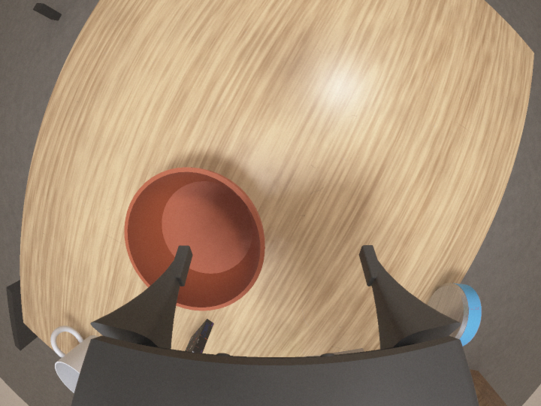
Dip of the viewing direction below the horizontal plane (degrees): 81
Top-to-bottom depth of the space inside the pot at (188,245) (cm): 5.6
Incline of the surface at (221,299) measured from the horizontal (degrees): 85
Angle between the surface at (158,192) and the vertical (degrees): 14
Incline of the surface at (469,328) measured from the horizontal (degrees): 10
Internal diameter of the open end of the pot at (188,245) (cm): 13.1
